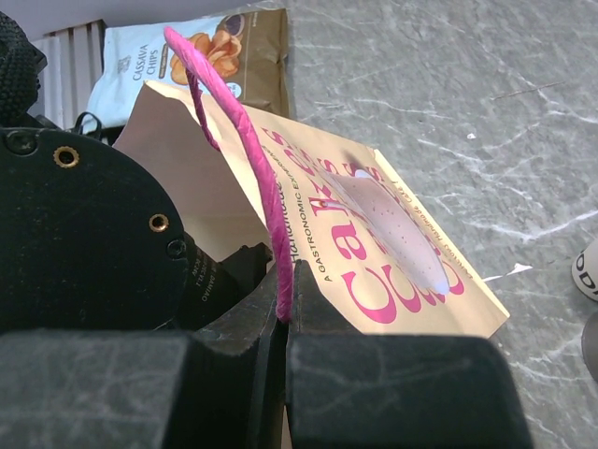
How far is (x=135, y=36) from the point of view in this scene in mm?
558

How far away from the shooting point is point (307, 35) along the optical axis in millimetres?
553

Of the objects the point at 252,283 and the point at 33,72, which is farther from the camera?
the point at 252,283

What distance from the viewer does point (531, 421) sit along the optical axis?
1.205 feet

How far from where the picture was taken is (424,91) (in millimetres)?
505

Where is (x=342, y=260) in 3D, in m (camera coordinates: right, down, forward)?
(0.018, 0.018, 0.177)

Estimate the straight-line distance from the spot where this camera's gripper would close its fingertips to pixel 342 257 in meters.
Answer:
0.037

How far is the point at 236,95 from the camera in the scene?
471 millimetres

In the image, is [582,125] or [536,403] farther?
[582,125]

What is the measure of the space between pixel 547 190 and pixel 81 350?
0.522m

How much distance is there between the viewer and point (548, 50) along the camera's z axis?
51.3 centimetres

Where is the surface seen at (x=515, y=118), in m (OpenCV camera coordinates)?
(0.277, -0.138, 0.481)

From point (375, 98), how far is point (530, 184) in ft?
0.745

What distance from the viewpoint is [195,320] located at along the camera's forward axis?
159mm

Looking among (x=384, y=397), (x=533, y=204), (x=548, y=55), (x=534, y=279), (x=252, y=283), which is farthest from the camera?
(x=548, y=55)

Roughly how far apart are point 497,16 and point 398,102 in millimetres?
215

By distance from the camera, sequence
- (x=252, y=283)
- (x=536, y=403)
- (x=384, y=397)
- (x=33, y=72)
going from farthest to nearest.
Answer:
(x=536, y=403), (x=252, y=283), (x=33, y=72), (x=384, y=397)

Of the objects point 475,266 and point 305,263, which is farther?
point 475,266

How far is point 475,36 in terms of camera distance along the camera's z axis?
530mm

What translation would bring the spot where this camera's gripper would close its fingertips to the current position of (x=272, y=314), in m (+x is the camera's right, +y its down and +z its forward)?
(-0.003, 0.004, -0.060)

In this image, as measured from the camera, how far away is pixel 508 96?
0.493 meters

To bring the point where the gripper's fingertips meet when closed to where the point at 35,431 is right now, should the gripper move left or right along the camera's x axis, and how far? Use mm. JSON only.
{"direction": "left", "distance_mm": 16}

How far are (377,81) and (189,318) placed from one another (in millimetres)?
457

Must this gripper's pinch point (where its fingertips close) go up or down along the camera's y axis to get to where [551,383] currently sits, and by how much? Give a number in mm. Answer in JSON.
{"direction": "down", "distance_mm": 148}

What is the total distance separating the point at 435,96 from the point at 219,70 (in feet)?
0.970

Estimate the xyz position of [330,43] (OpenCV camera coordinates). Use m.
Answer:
(0.036, -0.266, 0.544)

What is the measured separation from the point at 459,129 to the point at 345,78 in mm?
172
